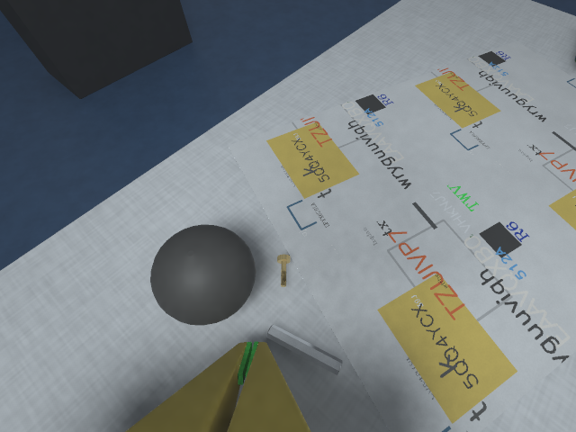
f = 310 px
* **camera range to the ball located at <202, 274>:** 12.6 cm
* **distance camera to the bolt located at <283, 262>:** 16.8 cm
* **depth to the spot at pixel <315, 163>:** 21.0 cm
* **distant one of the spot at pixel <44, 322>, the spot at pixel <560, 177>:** the spot at pixel <560, 177>
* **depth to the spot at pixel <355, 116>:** 23.2 cm
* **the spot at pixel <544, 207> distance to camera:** 18.4 cm
